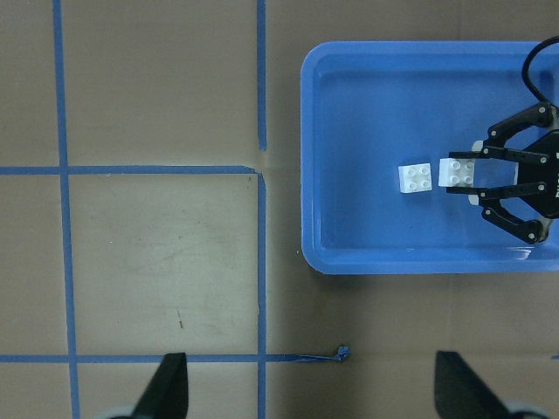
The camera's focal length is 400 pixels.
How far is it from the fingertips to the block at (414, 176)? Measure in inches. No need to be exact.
roughly 14 inches

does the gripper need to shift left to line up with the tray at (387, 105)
no

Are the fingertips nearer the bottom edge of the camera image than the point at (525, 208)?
yes

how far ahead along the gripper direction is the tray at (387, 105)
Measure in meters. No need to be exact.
roughly 0.35 meters

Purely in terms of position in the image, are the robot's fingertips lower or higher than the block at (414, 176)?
lower

